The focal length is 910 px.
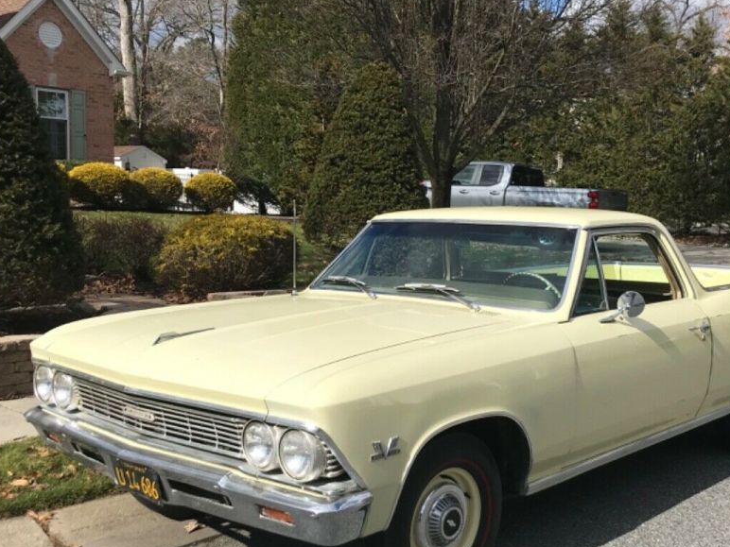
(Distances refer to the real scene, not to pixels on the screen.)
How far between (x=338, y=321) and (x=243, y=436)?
99 cm

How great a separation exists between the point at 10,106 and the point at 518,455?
5.43 metres

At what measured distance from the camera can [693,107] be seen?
76.9ft

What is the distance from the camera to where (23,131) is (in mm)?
7389

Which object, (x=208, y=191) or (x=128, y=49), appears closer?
(x=208, y=191)

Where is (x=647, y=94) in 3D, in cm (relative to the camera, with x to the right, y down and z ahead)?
(742, -469, 2361)

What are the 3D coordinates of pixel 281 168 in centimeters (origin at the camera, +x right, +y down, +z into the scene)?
(-221, -278, 2462)

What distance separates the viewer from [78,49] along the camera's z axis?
23.0m

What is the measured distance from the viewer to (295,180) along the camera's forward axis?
72.4 feet

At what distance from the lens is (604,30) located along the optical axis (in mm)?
13968

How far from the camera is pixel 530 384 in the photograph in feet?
12.1

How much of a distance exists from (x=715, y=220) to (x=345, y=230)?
50.9 ft

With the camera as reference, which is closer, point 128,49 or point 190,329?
point 190,329

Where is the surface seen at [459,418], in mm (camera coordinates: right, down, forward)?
(354, 549, 3372)

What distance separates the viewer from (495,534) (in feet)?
12.0

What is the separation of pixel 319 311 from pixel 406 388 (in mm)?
1275

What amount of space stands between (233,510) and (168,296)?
273 inches

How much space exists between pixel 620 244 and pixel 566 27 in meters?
9.58

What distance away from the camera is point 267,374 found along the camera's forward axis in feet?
10.6

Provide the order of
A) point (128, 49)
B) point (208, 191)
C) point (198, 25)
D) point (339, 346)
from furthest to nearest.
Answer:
point (198, 25)
point (128, 49)
point (208, 191)
point (339, 346)

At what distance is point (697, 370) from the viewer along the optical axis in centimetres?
469

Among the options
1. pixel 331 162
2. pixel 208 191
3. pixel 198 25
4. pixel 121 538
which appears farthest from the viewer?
pixel 198 25

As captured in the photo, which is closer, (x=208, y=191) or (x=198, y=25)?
(x=208, y=191)
